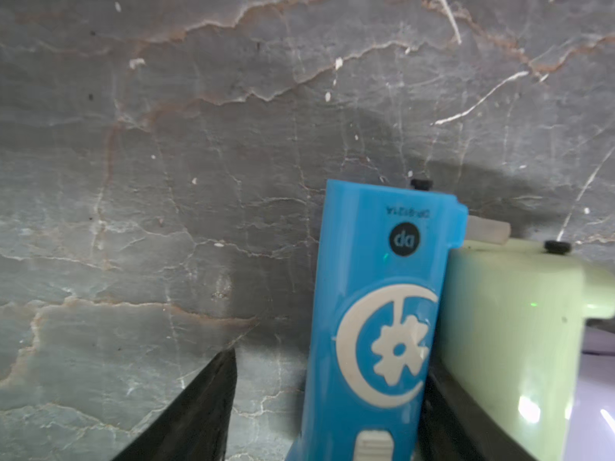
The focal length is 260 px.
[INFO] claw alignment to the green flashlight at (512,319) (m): right 0.049, then up 0.037
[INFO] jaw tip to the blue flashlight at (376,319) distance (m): 0.046
